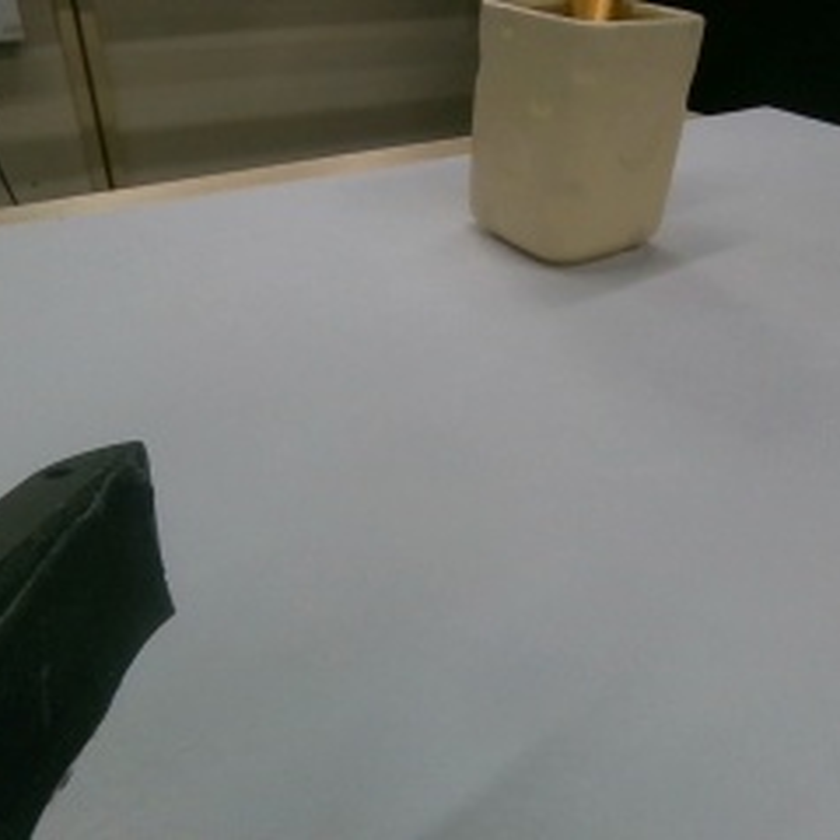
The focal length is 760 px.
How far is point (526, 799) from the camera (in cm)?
15.6
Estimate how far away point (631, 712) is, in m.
0.17
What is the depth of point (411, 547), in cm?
21.3
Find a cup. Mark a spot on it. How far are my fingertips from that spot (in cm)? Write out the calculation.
Where the fingertips would meet: pixel (503, 471), depth ≈ 11.4 cm
Cup: pixel (586, 120), depth ≈ 32.5 cm
Ahead = object depth - fingertip depth = 32.5 - 11.4 = 21.1 cm
Right of the fingertips ≈ 5.4 cm
Down from the fingertips ≈ -13.6 cm
Straight-line distance = √(ahead² + right² + down²) = √(21.1² + 5.4² + (-13.6)²) = 25.7 cm
